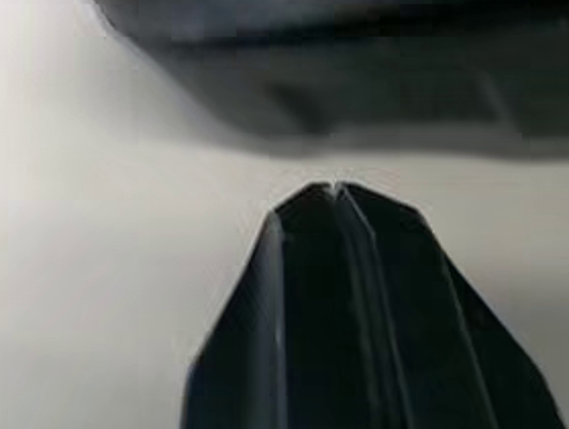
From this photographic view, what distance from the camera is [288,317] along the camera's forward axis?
6.7 centimetres

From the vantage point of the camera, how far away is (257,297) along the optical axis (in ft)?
0.236

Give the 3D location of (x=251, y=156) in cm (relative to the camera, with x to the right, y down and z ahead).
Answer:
(-0.5, -0.8, 11.2)

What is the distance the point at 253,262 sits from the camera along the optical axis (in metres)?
0.076

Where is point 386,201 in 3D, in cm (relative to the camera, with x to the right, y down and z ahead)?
(1.0, -0.1, 8.0)

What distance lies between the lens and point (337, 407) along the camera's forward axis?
6.1 centimetres

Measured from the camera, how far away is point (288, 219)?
0.078m

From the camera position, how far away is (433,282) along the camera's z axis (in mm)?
72

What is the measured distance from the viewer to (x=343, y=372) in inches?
2.52

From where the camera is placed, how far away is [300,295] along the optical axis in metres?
0.069

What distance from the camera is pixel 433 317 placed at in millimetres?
69
